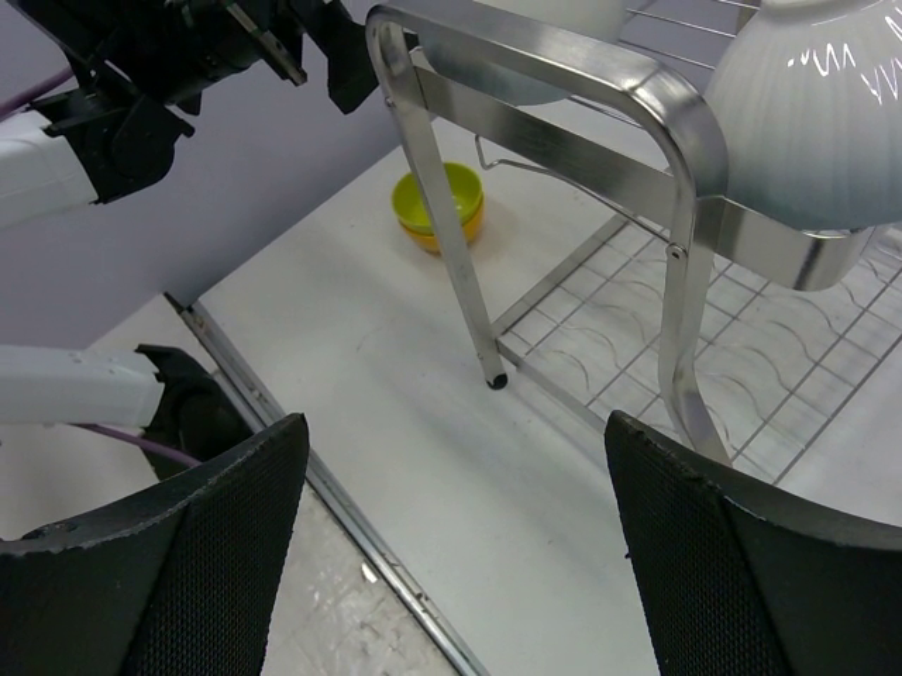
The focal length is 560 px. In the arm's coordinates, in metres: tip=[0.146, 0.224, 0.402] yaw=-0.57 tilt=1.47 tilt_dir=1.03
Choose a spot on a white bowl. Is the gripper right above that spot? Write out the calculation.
White bowl: pixel (804, 95)
Spot straight below the gripper: (569, 617)
Offset right in the picture ≈ 0.113 m
Offset up in the picture ≈ 0.094 m
Picture right, in the arm's axes = (cos(yaw), sin(yaw)) = (cos(-0.57), sin(-0.57)) = (0.842, -0.540)
Picture up, in the arm's axes = (-sin(yaw), cos(yaw)) = (0.540, 0.842)
Move = offset right · picture right + offset up · picture up = 0.113 · (0.842, -0.540) + 0.094 · (0.540, 0.842) = (0.146, 0.018) m
New position = tip + move = (0.146, 0.224) + (0.146, 0.018) = (0.292, 0.242) m
Distance to move = √(0.146² + 0.018²) = 0.147 m
Lined up (within 0.02 m)? 0.147 ≥ 0.02, so no
